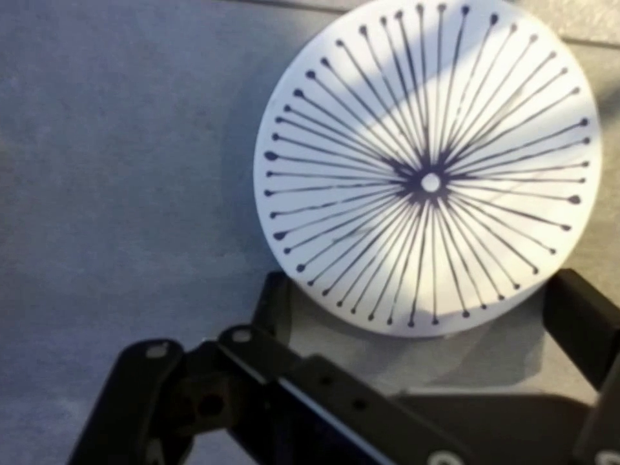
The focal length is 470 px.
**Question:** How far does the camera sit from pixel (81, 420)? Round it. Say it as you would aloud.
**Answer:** eighteen centimetres

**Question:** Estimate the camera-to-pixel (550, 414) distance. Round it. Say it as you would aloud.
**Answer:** nine centimetres

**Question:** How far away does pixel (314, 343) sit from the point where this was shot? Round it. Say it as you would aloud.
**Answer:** seventeen centimetres

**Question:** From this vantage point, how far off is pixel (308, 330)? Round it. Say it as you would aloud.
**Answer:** sixteen centimetres

